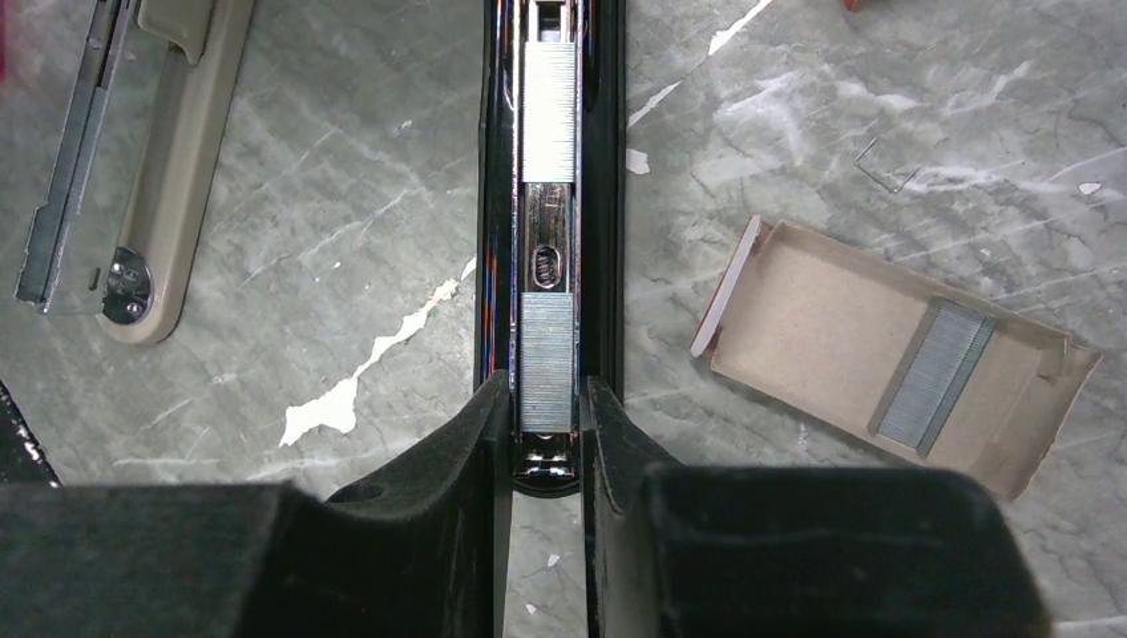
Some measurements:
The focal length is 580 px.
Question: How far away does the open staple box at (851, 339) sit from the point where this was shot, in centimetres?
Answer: 14.5 centimetres.

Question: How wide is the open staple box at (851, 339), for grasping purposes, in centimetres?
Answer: 4.3 centimetres.

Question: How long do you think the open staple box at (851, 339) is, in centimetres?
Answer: 8.4 centimetres.

